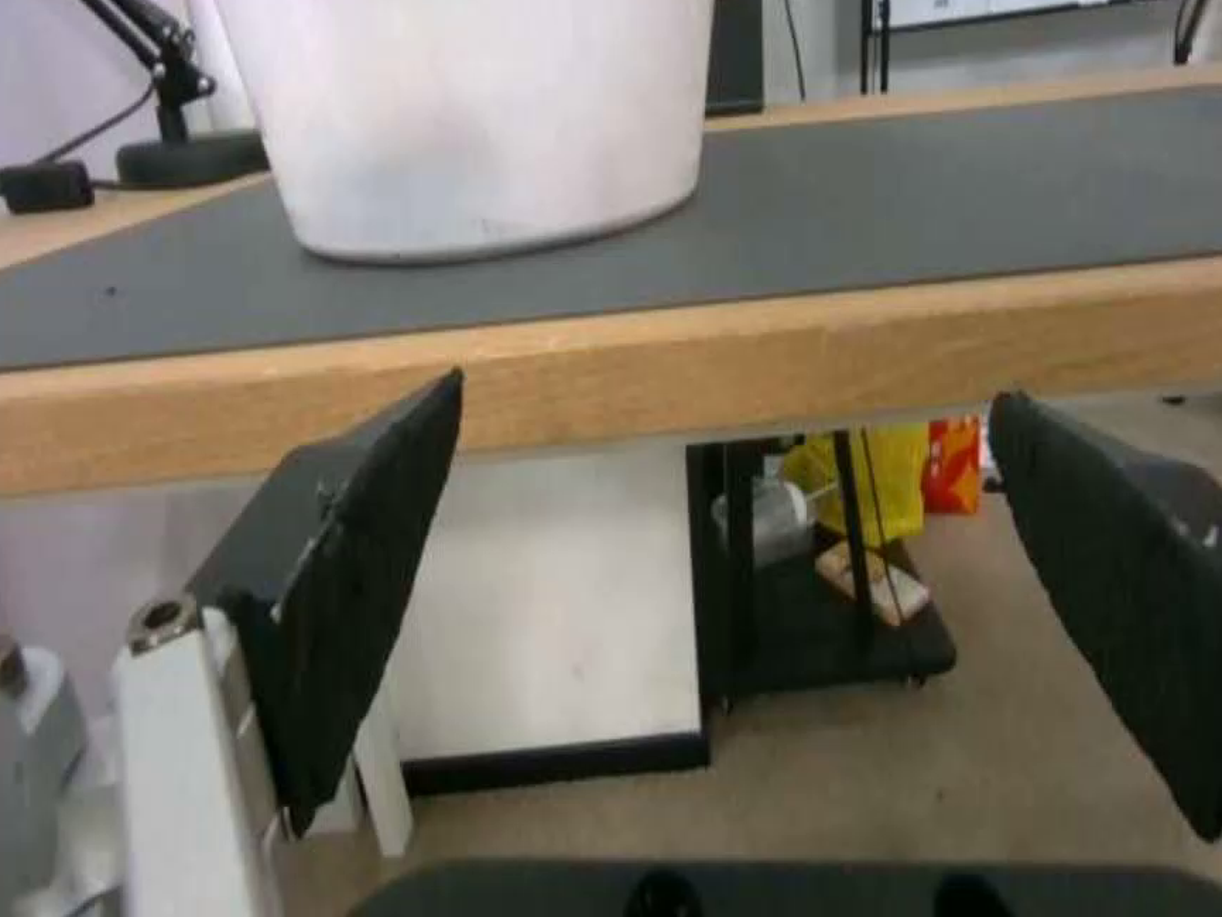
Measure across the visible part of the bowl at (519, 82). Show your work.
Actual span ≈ 18.6 cm
Edges: (242, 82), (707, 82)
Apparent span = 707 - 242 = 465 px
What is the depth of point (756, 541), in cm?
137.8
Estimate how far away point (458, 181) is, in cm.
24.7
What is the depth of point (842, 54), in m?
2.792
